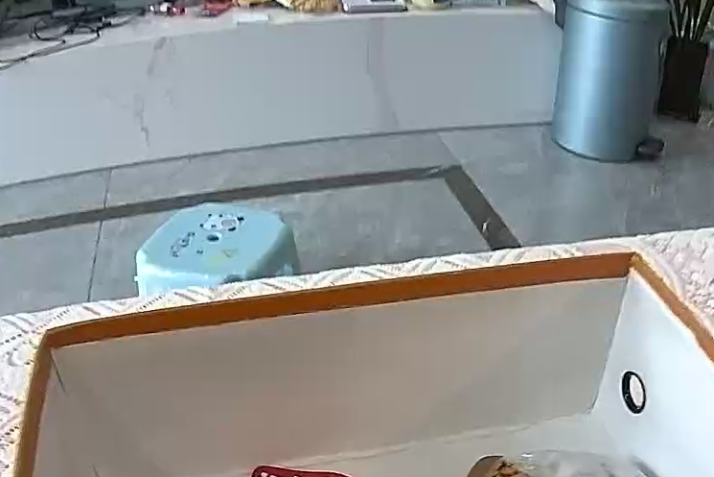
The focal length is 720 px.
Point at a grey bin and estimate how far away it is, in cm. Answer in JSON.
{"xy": [616, 27], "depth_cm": 139.7}
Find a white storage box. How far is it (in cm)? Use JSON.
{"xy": [393, 382], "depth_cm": 35.6}
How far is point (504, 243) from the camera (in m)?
1.31
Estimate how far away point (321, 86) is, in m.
1.56
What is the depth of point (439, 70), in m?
1.59
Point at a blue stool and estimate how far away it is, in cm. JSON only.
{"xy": [212, 244], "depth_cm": 102.5}
